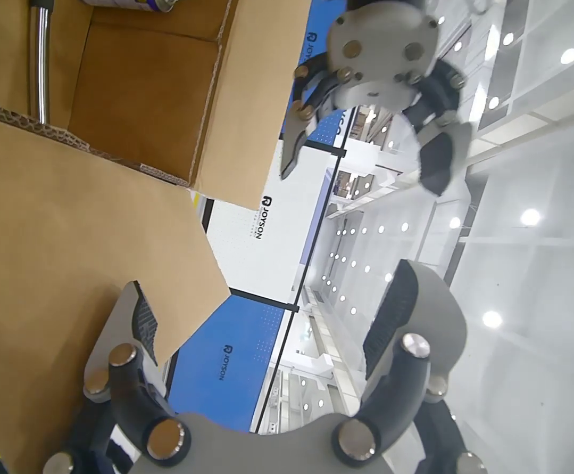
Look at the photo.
Need the camera-distance difference: the point at (182, 368) minus the point at (232, 137).
A. 7.73 m
B. 2.06 m
C. 3.99 m
=> B
How far does the point at (327, 166) lie from the point of view of this shot?
A. 2.46 m
B. 3.90 m
C. 6.19 m
D. 1.55 m
=> A
Estimate the depth separation of the point at (260, 288) relative to the point at (233, 106).
A. 2.13 m
B. 4.02 m
=> A
Measure the point at (327, 166) to the point at (182, 368), straight line.
A. 1.21 m
B. 2.41 m
C. 9.55 m
D. 4.80 m
=> B
How much distance separates the camera from the point at (242, 241)?
A. 1.22 m
B. 2.43 m
=> B
Please report the distance between the lens and the point at (159, 23).
A. 0.26 m
B. 0.42 m
C. 0.66 m
D. 0.17 m
=> A
what is distance between the point at (242, 241) and the point at (232, 137)
A. 2.17 m
B. 8.44 m
C. 4.28 m
=> A
